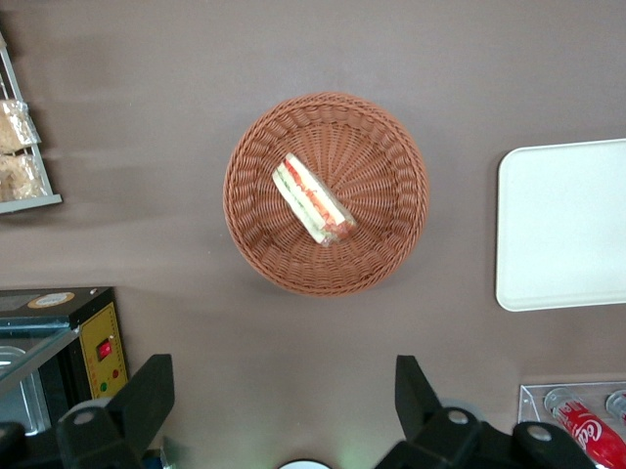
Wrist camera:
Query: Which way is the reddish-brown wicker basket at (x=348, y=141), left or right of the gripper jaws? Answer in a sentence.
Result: The lateral correction needed for the reddish-brown wicker basket is to the right.
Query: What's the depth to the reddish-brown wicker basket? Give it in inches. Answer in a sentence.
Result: The camera sees the reddish-brown wicker basket at a depth of 22.1in.
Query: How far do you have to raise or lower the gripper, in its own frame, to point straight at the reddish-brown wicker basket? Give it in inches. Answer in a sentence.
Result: In the end effector frame, the vertical misalignment between the approach axis and the reddish-brown wicker basket is 5.1in up.
